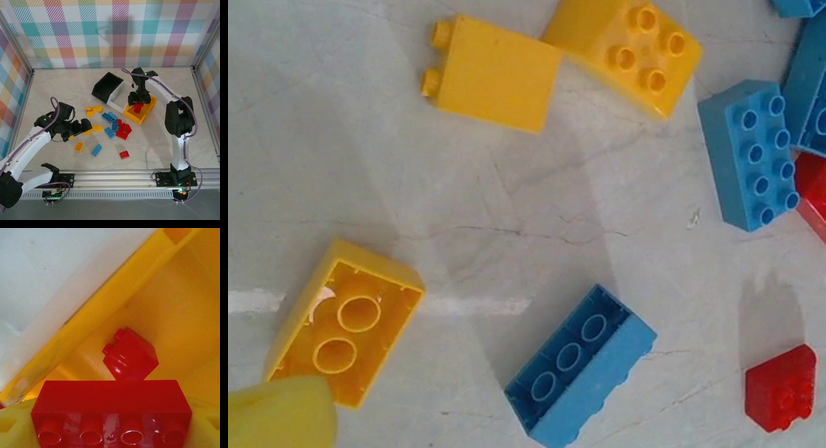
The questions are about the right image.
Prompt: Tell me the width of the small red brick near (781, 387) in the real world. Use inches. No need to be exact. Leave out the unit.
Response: 2

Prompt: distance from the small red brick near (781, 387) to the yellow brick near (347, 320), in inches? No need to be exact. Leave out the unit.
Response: 9

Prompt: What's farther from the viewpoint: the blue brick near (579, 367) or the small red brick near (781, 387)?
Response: small red brick

